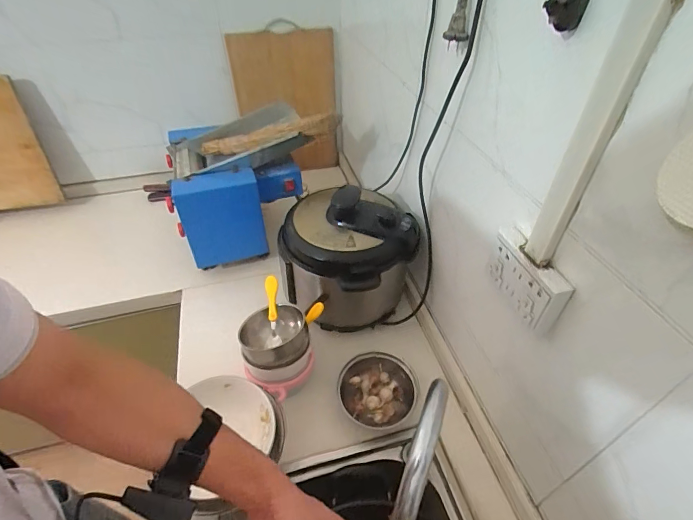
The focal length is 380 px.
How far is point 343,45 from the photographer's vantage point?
48.27 inches

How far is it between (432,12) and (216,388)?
2.450ft

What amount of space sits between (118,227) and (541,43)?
1265mm

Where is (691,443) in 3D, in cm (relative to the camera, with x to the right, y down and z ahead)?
(30.3, 16.1, 33.3)

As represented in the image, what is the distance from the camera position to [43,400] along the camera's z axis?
1.070ft

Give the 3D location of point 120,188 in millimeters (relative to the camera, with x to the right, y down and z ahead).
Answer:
(-742, -235, 1246)

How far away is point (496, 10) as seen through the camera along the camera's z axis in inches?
20.01

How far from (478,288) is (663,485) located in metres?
0.393

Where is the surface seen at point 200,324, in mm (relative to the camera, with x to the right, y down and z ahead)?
(-393, 174, 1020)

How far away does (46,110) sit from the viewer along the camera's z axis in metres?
1.078

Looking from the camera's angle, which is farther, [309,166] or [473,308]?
[309,166]

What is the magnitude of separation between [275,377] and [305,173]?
936 millimetres

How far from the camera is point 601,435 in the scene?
43.2 centimetres

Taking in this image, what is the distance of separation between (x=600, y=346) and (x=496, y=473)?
1.107 ft

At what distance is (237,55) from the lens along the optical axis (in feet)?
3.672

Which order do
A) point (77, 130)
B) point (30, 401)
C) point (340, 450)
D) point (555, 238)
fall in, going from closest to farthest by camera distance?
point (30, 401) → point (555, 238) → point (340, 450) → point (77, 130)

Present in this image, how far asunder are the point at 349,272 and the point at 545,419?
1.284ft

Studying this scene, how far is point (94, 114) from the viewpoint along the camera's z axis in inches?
42.66

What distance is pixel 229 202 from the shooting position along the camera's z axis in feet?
2.853

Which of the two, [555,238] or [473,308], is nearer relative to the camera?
[555,238]

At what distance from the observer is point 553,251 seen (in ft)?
1.450

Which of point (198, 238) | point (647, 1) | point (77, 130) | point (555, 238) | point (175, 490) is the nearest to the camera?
point (647, 1)

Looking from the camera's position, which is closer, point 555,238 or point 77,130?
point 555,238
